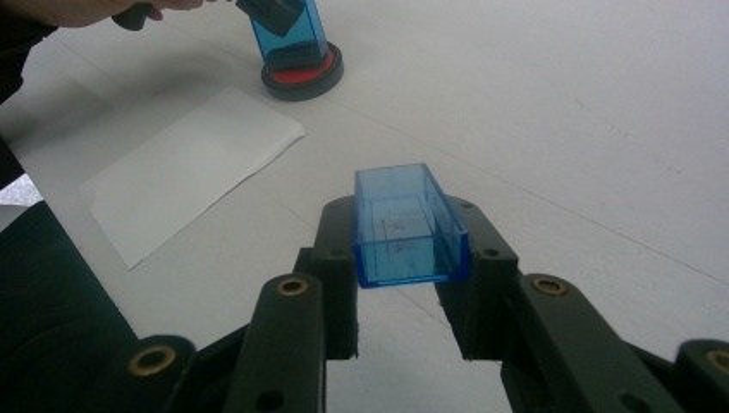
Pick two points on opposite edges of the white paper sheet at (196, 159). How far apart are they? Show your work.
Actual size ≈ 14.6 cm
Opposite edges: (104, 229), (266, 107)
Size in the image = sqrt((266 - 104)^2 + (229 - 107)^2) = 203 px
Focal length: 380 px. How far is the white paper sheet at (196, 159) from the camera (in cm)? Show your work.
Depth = focal length * actual size / size in the image = 380 * 14.6 / 203 = 27.3 cm
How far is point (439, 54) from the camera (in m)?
0.30
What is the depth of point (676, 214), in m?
0.19
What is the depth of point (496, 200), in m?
0.21
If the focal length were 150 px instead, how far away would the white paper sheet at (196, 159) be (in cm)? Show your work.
Depth = focal length * actual size / size in the image = 150 * 14.6 / 203 = 10.8 cm
